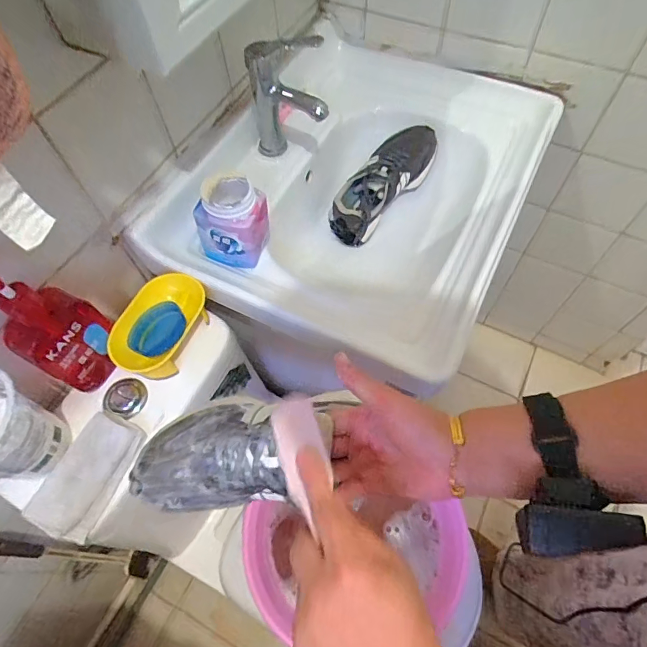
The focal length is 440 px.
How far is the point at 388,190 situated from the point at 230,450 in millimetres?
569

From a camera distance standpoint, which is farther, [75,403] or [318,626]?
[75,403]

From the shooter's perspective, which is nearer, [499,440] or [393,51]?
[499,440]

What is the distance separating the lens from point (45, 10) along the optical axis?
0.425 metres

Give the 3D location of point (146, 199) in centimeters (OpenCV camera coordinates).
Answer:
(-25.9, -18.2, 64.2)

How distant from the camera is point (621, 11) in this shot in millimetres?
609

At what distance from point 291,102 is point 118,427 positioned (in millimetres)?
538

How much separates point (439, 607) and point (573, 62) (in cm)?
87.3

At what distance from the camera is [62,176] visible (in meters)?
0.521

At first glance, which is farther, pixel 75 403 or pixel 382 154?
pixel 382 154

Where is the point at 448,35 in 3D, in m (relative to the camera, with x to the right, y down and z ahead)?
(0.231, -0.533, 0.813)

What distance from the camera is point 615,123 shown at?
0.791 meters

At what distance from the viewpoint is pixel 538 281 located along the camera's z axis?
1.185m

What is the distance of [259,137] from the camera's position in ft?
2.566

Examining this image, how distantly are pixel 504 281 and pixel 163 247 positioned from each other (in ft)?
3.109

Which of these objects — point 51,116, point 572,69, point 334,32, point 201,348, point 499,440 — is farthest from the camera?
point 334,32

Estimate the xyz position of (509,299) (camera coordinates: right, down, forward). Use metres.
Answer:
(0.547, -0.069, 1.291)

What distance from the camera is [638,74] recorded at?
0.715 metres

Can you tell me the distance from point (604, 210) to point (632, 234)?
82 mm

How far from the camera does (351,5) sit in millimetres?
873

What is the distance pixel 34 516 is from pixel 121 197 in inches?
16.27

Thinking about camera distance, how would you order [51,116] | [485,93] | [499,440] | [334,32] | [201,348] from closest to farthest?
[499,440], [51,116], [201,348], [485,93], [334,32]

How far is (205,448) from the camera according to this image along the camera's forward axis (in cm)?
40.0
